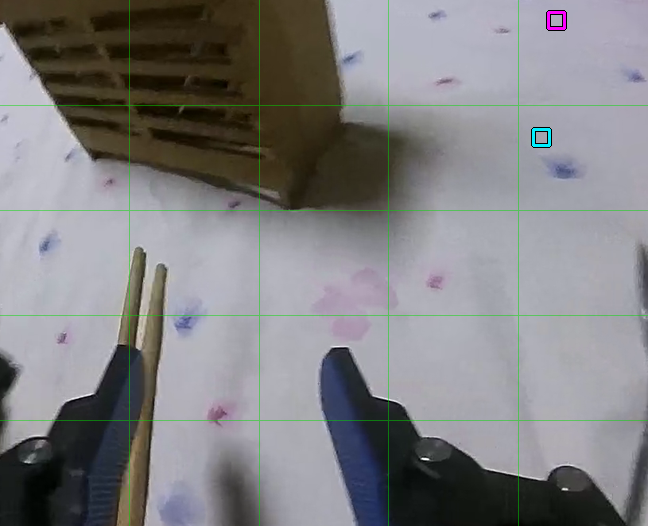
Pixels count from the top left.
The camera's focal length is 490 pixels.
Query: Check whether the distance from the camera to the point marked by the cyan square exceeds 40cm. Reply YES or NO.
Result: NO
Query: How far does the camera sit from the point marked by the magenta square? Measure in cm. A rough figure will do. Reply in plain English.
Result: The depth is 26cm.
